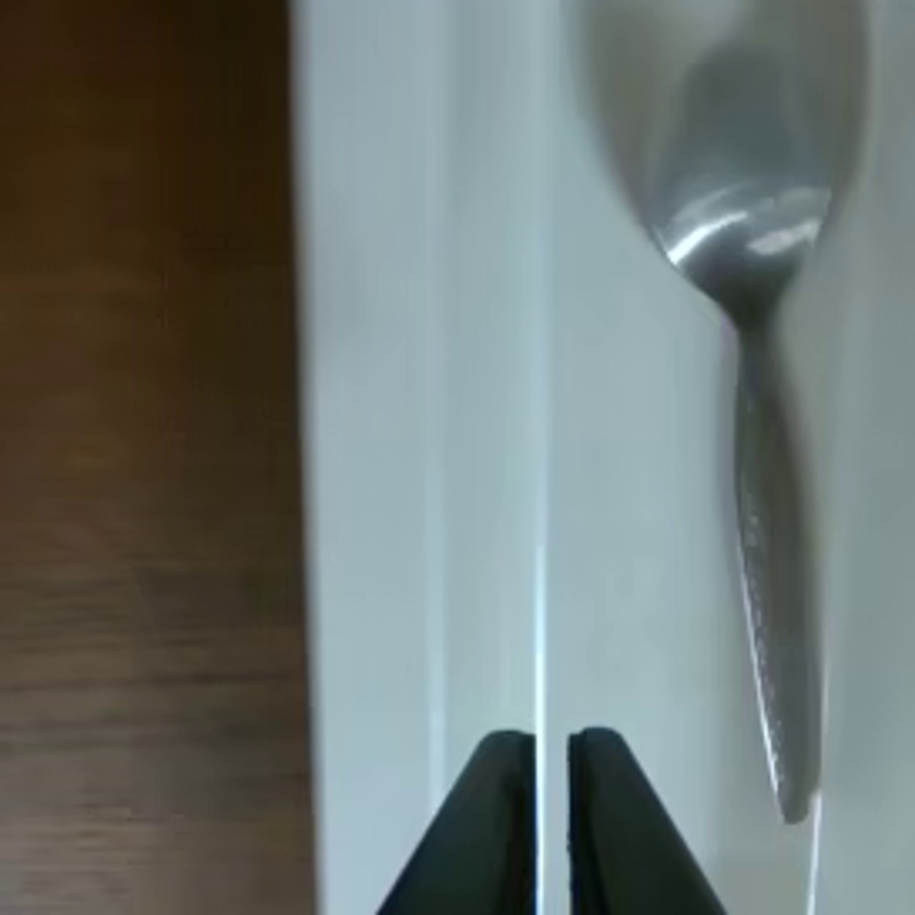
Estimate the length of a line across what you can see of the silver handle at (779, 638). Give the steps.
Actual span: about 9.0 cm
Edge pixels: (753, 332), (795, 820)
Apparent span = sqrt((795 - 753)^2 + (820 - 332)^2) = 490 px
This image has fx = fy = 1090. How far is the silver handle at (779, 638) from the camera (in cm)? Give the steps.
Depth = focal length * actual span / apparent span = 1090 * 9.0 / 490 = 20.0 cm
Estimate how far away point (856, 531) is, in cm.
18.5
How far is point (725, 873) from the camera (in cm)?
20.6
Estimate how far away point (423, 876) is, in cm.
6.7
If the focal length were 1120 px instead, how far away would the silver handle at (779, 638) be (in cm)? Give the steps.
Depth = focal length * actual span / apparent span = 1120 * 9.0 / 490 = 20.6 cm
